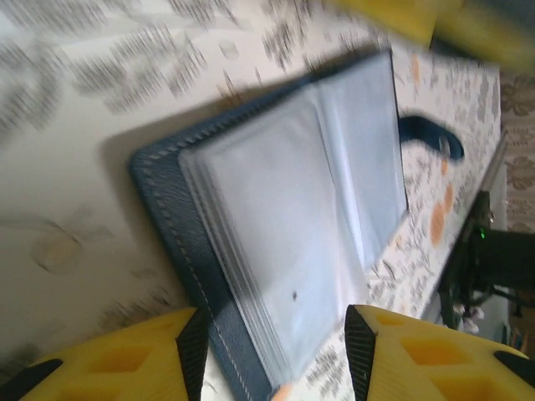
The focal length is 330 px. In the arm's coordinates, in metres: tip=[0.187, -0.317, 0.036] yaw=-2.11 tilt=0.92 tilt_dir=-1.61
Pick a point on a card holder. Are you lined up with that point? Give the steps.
Card holder: at (270, 225)
Going straight down, the gripper lands at: (236, 305)
Offset right in the picture ≈ 0.015 m
Offset up in the picture ≈ 0.024 m
Picture right, in the arm's axes = (cos(yaw), sin(yaw)) = (cos(-2.11), sin(-2.11)) = (-0.513, -0.858)
Picture up, in the arm's axes = (-sin(yaw), cos(yaw)) = (0.858, -0.513)
Move = offset right × picture right + offset up × picture up = 0.015 × (-0.513, -0.858) + 0.024 × (0.858, -0.513) = (0.013, -0.025) m
Target = tip + move = (0.187, -0.317) + (0.013, -0.025) = (0.200, -0.342) m
Length of the move = √(0.013² + (-0.025)²) = 0.028 m
Lined up (within 0.02 m)? 0.028 ≥ 0.02, so no
